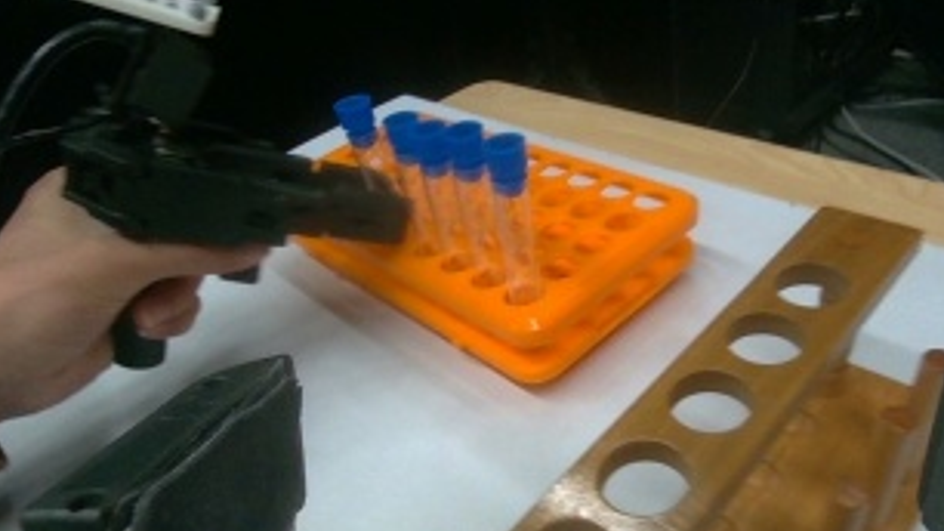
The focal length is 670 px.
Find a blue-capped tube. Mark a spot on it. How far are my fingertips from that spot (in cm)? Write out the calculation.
Where the fingertips would meet: pixel (594, 387), depth ≈ 11.2 cm
Blue-capped tube: pixel (504, 146), depth ≈ 24.8 cm
Forward = object depth - fingertip depth = 24.8 - 11.2 = 13.6 cm
Right of the fingertips ≈ -2.3 cm
Down from the fingertips ≈ -8.1 cm
Distance = sqrt(forward^2 + right^2 + down^2) = sqrt(13.6^2 + (-2.3)^2 + (-8.1)^2) = 16.0 cm
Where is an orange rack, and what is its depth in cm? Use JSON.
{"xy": [612, 217], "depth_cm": 32.9}
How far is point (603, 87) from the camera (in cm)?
167.7
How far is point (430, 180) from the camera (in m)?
0.282
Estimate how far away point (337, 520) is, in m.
0.277
